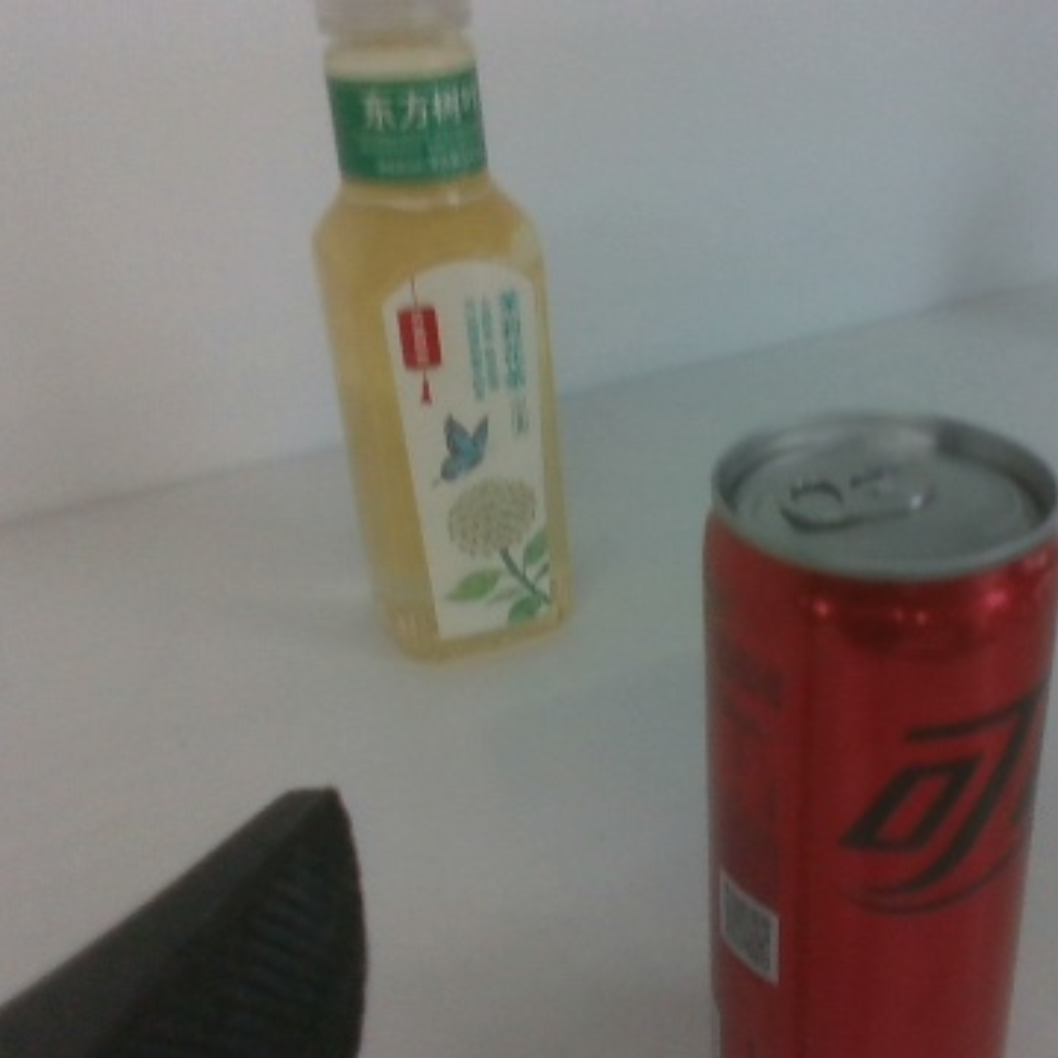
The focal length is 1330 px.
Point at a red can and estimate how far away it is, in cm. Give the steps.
Pixel: (883, 539)
Opposite edges: (709, 736), (1041, 736)
Apparent size = 1041 - 709 = 332 px
Actual size ≈ 5.2 cm
Depth = focal length × actual size / apparent size = 1330 × 5.2 / 332 = 20.8 cm
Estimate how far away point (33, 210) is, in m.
0.485
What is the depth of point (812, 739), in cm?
19.5
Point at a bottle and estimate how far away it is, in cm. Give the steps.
Pixel: (433, 280)
Opposite edges: (330, 337), (545, 303)
Apparent size = √((545 - 330)² + (337 - 303)²) = 218 px
Actual size ≈ 6.2 cm
Depth = focal length × actual size / apparent size = 1330 × 6.2 / 218 = 37.8 cm
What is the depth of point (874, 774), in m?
0.194
